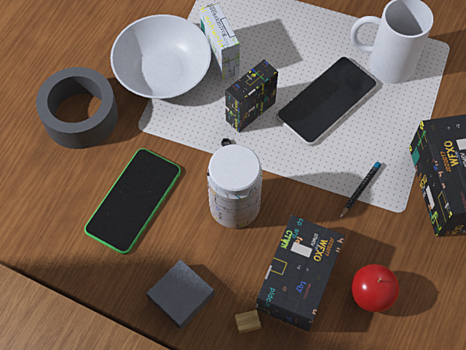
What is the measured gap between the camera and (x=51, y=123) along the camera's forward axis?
1.00m

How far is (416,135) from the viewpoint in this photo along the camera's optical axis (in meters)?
1.00

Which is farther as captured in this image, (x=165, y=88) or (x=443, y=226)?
(x=165, y=88)

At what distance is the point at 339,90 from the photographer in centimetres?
107.2

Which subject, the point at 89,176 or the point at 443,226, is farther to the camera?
the point at 89,176

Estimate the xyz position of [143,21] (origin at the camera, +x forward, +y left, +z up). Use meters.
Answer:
(1.090, 0.133, 0.228)

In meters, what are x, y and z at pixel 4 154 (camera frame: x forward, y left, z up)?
(1.037, 0.324, 0.028)

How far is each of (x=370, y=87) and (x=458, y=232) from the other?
0.25 meters

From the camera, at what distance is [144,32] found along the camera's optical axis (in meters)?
1.10

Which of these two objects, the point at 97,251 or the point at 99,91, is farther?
the point at 99,91

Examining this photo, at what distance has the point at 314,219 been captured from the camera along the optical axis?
99.5 cm

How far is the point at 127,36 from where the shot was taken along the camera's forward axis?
42.76 inches

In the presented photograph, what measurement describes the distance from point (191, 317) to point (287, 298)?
0.426 ft

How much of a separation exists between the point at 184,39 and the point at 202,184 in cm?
23.3

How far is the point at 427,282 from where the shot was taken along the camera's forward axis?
0.96 m

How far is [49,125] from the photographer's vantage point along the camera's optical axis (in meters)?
1.00

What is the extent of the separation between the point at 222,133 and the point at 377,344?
360mm
